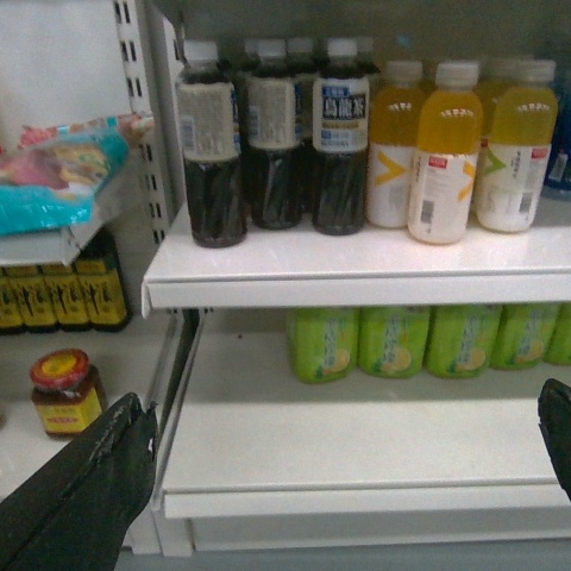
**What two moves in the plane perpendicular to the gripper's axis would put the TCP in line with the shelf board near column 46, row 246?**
24.2cm left / 12.4cm down

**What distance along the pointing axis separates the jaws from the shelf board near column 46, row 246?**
34.1cm

